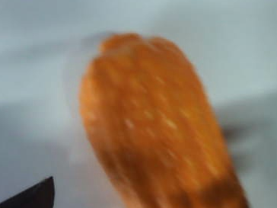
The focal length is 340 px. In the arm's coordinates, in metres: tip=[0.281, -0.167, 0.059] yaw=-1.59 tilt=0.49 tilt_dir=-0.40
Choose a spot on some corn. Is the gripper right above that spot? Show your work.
Corn: pixel (167, 187)
Where the gripper would land: (172, 188)
Gap right in the image ≈ -0.003 m
Gap up in the image ≈ 0.002 m
Image right, in the arm's axes = (cos(yaw), sin(yaw)) = (cos(-1.59), sin(-1.59)) = (-0.019, -1.000)
Image up, in the arm's axes = (-sin(yaw), cos(yaw)) = (1.000, -0.019)
Move = gap right × image right + gap up × image up = -0.003 × (-0.019, -1.000) + 0.002 × (1.000, -0.019) = (0.002, 0.003) m
New position = tip + move = (0.281, -0.167) + (0.002, 0.003) = (0.283, -0.164) m
Distance to move = √(0.002² + 0.003²) = 0.004 m
Lined up (within 0.02 m)? 0.004 < 0.02, so yes
